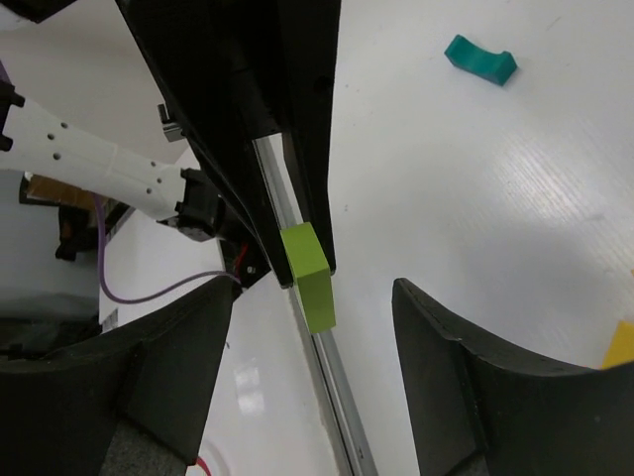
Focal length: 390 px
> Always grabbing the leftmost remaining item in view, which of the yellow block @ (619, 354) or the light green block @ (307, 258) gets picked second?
the yellow block
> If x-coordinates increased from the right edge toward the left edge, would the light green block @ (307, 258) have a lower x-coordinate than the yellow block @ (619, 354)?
no
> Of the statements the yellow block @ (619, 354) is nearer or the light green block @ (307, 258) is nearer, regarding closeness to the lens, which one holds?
the light green block is nearer
